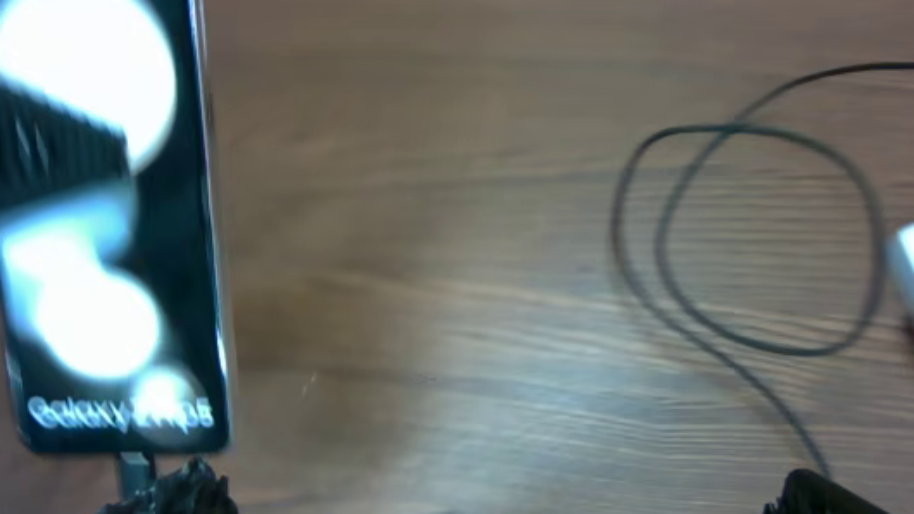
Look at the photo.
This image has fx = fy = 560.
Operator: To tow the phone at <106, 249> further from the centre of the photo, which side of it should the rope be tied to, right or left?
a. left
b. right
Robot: a. left
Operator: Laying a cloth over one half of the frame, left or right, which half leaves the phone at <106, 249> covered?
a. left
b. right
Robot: a. left
